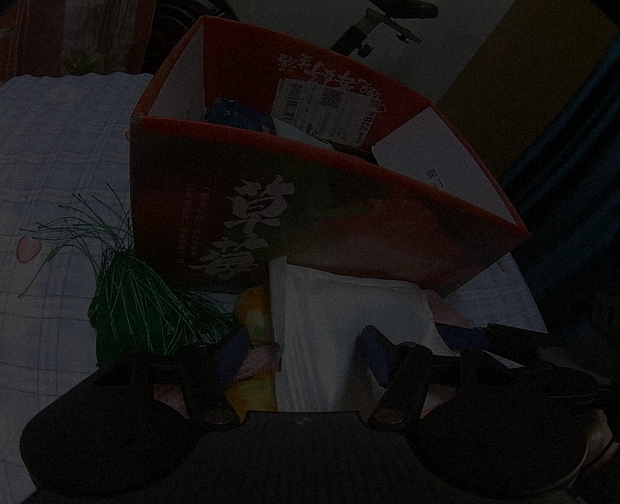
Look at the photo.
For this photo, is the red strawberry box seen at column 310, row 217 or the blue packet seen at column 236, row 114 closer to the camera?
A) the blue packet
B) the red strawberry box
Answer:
B) the red strawberry box
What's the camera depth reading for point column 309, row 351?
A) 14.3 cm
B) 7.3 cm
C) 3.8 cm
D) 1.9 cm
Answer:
A) 14.3 cm
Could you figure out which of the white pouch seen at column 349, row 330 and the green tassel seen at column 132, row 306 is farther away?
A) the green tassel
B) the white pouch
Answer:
B) the white pouch
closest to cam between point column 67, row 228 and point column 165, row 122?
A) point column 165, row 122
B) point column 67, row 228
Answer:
A) point column 165, row 122
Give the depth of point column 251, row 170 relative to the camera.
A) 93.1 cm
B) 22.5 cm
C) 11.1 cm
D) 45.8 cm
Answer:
C) 11.1 cm
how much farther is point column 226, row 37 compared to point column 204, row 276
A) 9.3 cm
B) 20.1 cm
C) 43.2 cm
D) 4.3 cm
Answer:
D) 4.3 cm
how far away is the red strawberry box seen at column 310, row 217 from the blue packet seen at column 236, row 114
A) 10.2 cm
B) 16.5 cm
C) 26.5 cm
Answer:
B) 16.5 cm
